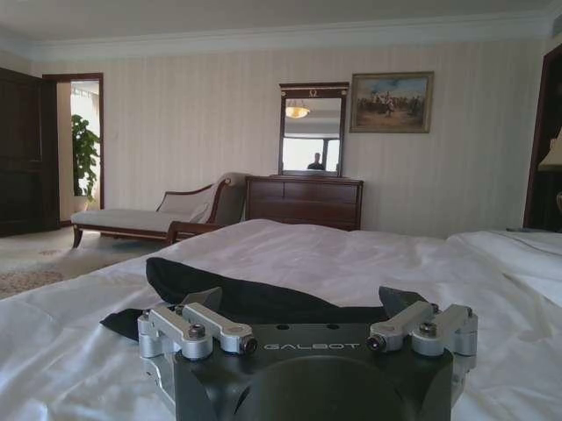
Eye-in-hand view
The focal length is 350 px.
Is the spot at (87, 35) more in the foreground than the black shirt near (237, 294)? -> no
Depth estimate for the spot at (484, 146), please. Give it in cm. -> 339.4
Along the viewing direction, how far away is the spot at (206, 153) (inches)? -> 161.7
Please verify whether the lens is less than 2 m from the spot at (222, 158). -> no
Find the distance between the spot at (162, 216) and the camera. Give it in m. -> 3.915
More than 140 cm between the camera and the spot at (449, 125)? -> yes
